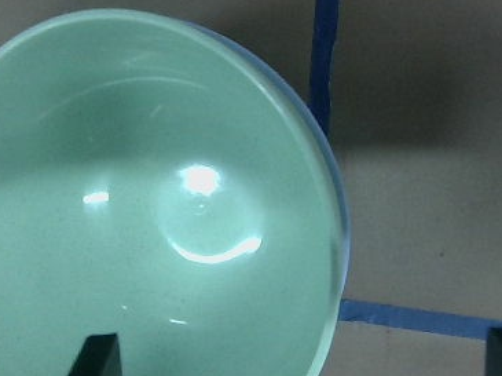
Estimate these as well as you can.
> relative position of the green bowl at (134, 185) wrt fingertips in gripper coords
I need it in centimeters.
6.7 centimetres to the left, then 1.1 centimetres up, then 13.8 centimetres forward
